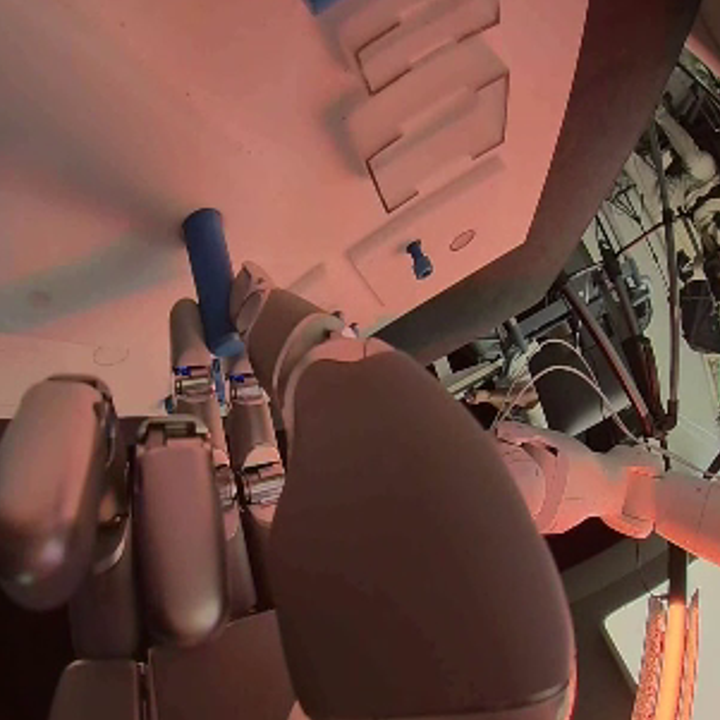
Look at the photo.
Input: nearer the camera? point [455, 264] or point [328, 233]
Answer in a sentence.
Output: Point [455, 264] and point [328, 233] differ in depth, and the closer of them is point [328, 233].
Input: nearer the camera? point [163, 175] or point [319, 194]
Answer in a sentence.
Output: Point [163, 175] and point [319, 194] differ in depth, and the closer of them is point [163, 175].
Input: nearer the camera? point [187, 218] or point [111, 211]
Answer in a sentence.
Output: Point [187, 218] and point [111, 211] differ in depth, and the closer of them is point [111, 211].
